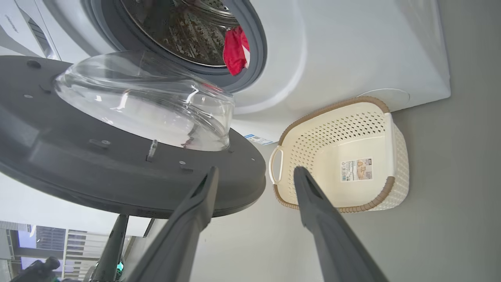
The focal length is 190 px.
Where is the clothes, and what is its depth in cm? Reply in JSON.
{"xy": [236, 51], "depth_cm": 44.7}
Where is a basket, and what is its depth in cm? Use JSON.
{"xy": [397, 164], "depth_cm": 27.7}
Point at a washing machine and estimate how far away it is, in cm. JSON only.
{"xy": [352, 58], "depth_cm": 29.7}
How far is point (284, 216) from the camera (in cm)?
61.7
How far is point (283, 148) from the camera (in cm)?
53.2
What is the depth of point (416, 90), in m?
0.334
